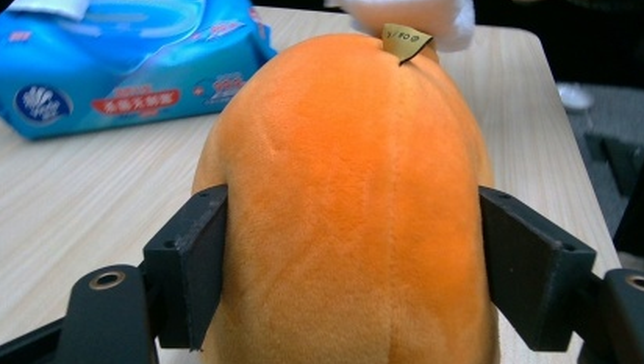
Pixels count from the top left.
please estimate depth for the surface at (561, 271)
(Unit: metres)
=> 0.064 m
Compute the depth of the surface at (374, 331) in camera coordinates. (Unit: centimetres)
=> 6.0 cm
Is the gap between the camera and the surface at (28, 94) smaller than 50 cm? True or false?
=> True
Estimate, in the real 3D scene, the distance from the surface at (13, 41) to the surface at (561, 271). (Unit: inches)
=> 12.5 in
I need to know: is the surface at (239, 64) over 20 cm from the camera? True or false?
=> True
